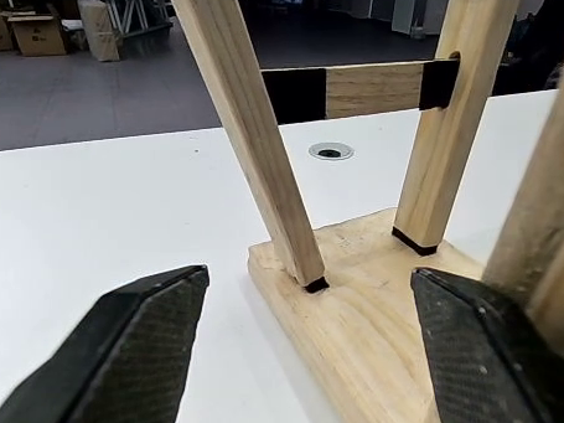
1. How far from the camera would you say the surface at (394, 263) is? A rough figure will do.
Close to 0.25 meters.
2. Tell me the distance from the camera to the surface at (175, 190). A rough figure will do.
Looks like 0.40 meters.
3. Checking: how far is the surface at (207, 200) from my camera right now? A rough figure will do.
It's roughly 0.38 meters from the lens.
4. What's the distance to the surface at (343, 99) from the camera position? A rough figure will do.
Around 0.19 meters.
